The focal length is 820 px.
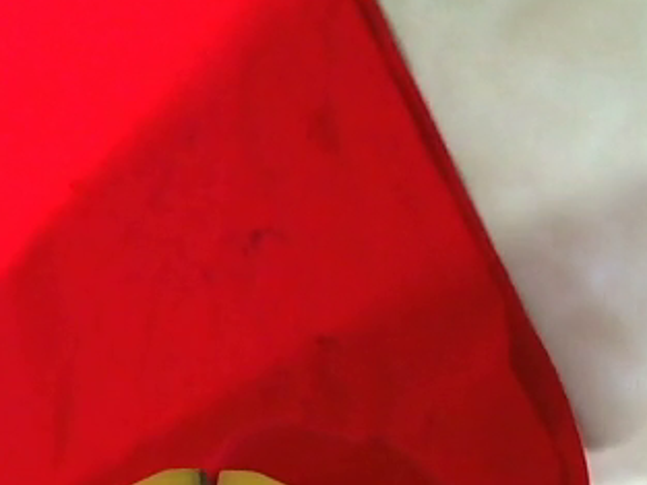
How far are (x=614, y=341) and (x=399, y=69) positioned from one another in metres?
0.08

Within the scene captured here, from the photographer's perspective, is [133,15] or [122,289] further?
[122,289]

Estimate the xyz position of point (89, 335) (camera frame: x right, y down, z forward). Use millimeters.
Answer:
(-86, 35, 294)

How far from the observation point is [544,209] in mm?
194

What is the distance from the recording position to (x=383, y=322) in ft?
0.73

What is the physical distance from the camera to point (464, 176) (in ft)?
0.67

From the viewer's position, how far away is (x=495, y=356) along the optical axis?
20.2cm

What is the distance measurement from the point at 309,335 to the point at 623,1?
11.9 cm

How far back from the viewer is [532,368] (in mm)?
201

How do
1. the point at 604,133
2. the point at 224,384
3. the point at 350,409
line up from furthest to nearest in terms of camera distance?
the point at 224,384 > the point at 350,409 > the point at 604,133

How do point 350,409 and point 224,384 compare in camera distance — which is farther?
point 224,384

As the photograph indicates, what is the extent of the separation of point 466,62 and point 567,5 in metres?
0.03

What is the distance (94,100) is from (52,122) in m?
0.03

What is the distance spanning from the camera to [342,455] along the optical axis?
22.6cm

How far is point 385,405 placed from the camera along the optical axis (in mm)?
222

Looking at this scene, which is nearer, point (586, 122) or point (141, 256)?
point (586, 122)

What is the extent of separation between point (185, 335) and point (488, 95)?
128 millimetres

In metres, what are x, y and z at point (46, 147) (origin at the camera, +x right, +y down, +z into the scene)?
(-0.103, -0.035, 0.292)

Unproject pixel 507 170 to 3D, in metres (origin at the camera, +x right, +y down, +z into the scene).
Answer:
(0.042, -0.017, 0.197)

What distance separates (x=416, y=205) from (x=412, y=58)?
37 mm

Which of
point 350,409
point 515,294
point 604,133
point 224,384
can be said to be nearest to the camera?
point 604,133

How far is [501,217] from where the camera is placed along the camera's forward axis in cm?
20.0

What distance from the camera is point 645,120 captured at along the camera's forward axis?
177mm
